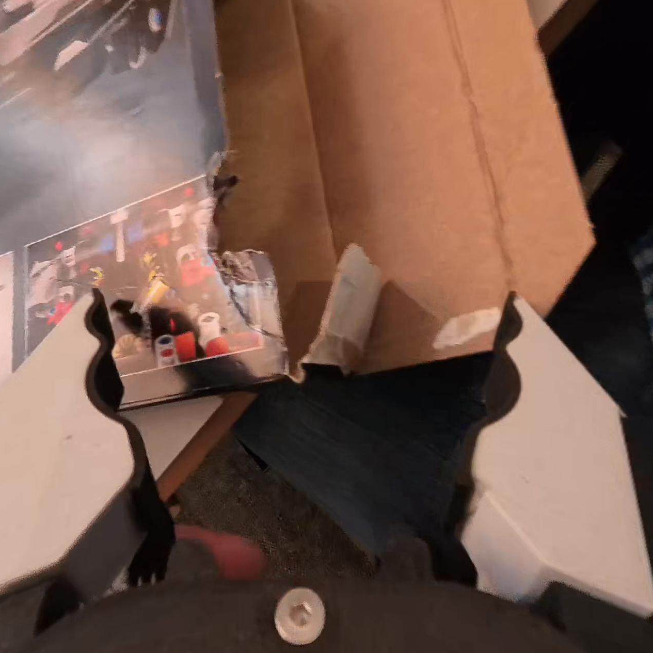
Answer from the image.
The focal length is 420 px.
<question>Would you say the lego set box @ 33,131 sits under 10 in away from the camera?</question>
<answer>Yes</answer>
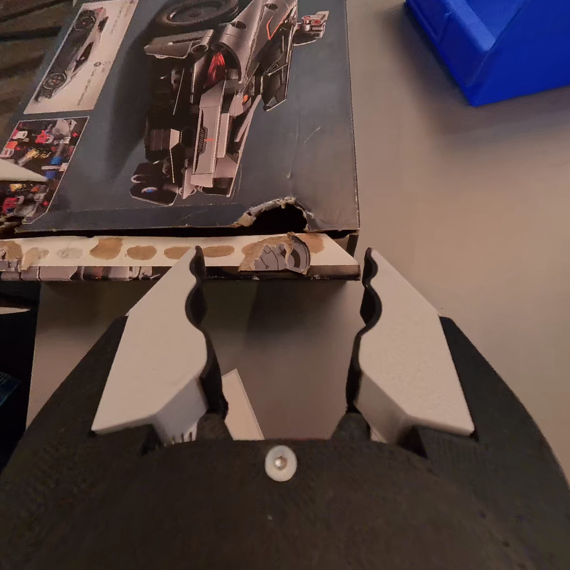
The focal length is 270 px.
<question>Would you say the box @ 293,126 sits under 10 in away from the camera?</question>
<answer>Yes</answer>
